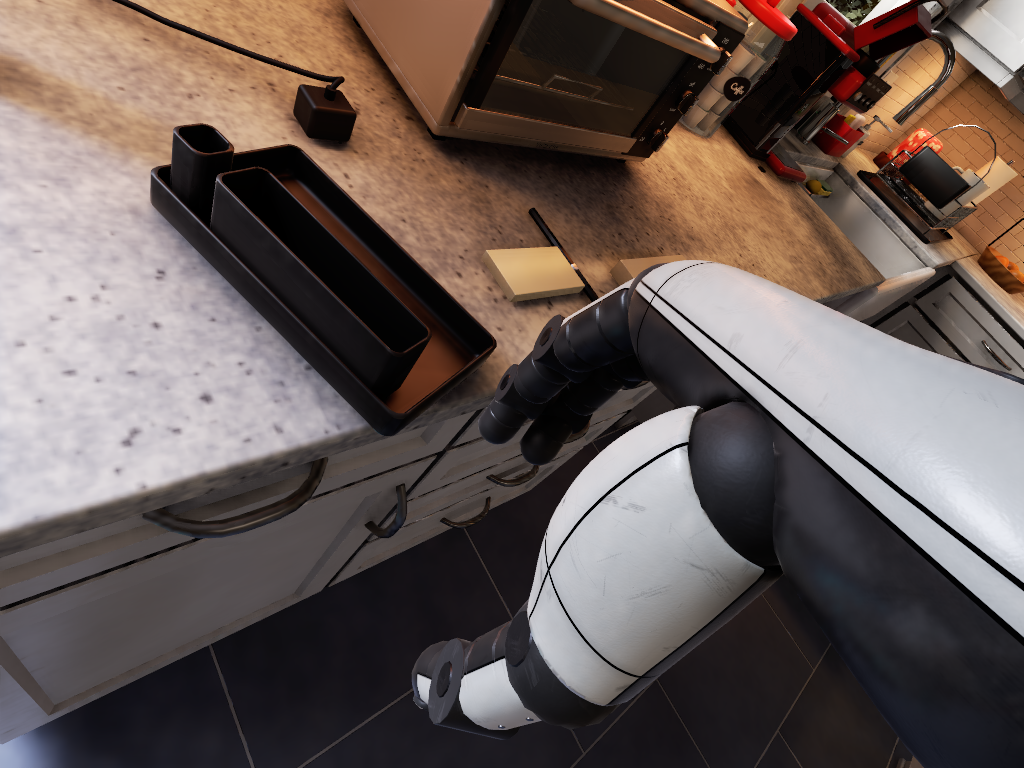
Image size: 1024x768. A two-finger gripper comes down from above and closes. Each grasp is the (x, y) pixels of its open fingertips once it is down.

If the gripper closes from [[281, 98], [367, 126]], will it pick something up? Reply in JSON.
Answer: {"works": true}

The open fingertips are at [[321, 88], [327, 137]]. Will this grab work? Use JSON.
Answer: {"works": true}

